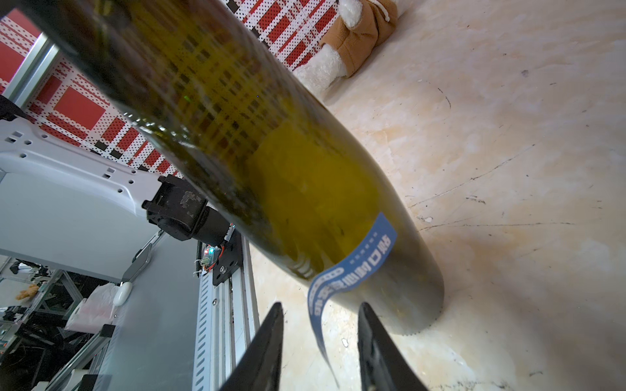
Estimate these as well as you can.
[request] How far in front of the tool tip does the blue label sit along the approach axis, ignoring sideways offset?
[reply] 1.5cm
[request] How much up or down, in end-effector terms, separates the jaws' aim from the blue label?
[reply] 2.6cm up
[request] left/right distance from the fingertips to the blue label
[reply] 2.9cm right
